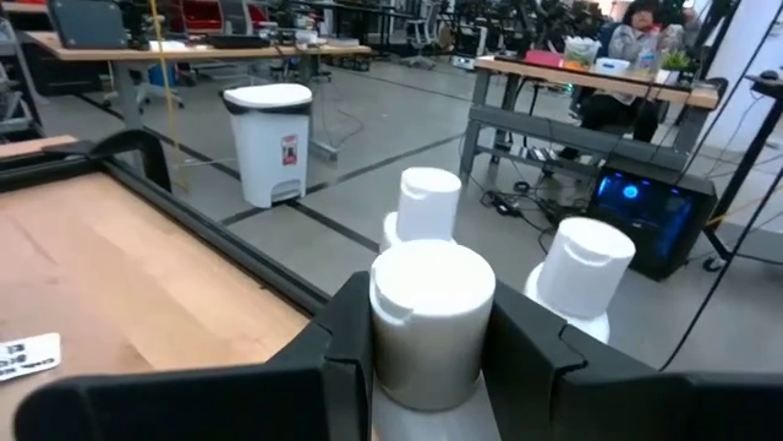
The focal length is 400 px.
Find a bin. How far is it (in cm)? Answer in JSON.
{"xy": [267, 108], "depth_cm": 189.2}
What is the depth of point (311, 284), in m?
0.356
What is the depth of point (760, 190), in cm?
251.9
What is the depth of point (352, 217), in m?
2.195
